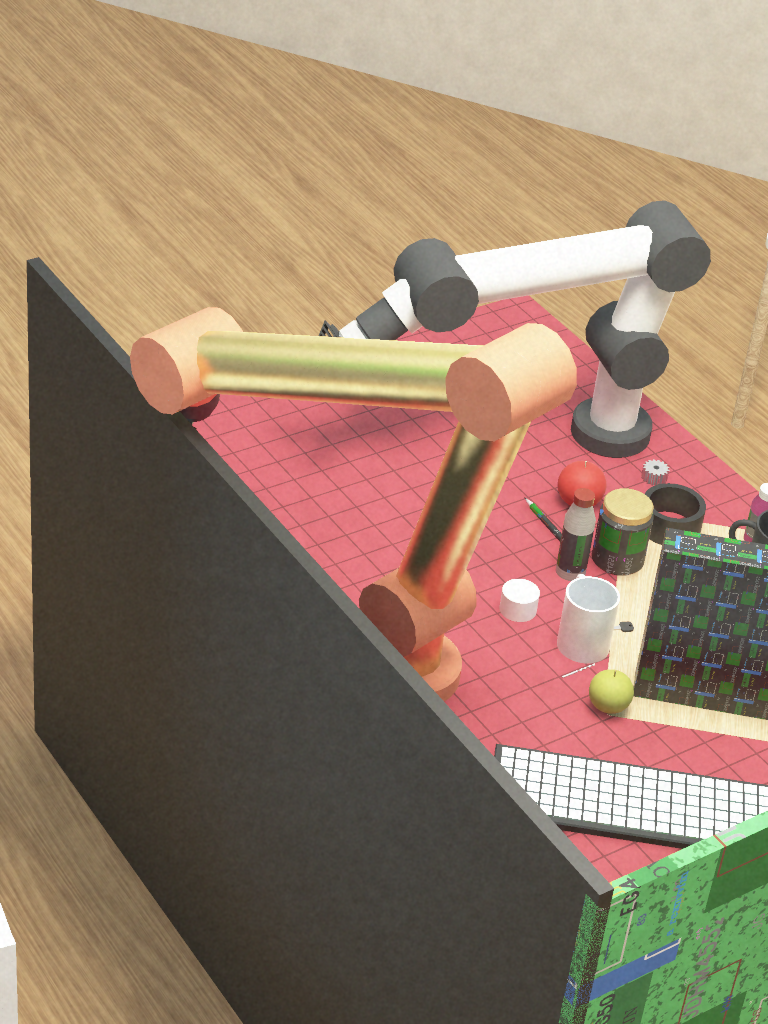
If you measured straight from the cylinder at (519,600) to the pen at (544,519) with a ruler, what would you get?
0.23 m.
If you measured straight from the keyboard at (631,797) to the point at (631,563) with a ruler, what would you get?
0.47 m.
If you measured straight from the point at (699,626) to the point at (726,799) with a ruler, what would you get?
0.24 m.
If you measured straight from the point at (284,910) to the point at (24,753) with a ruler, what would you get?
0.83 m.
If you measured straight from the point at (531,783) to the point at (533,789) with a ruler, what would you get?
0.01 m.
